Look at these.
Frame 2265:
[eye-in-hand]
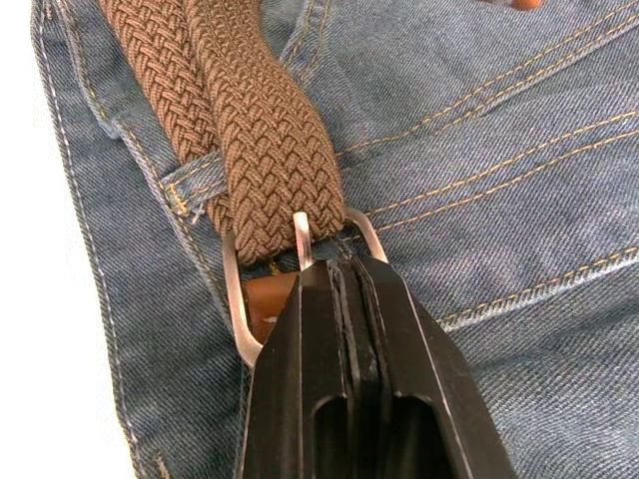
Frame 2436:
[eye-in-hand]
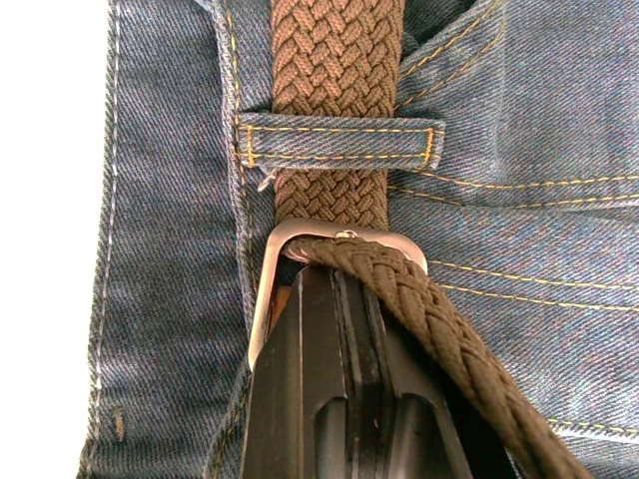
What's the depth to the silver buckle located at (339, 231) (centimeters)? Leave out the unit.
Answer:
10
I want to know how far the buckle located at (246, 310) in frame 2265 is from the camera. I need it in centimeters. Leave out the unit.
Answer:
9
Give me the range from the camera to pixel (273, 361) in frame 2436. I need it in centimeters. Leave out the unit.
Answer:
6
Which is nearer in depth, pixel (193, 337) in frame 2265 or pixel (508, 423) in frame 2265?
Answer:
pixel (508, 423) in frame 2265
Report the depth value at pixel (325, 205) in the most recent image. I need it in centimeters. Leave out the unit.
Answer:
10
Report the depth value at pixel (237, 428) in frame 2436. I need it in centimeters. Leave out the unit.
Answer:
9
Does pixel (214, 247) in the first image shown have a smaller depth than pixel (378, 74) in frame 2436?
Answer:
No.
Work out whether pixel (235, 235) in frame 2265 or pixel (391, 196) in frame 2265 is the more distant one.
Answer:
pixel (391, 196) in frame 2265
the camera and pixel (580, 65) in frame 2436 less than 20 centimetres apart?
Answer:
Yes.
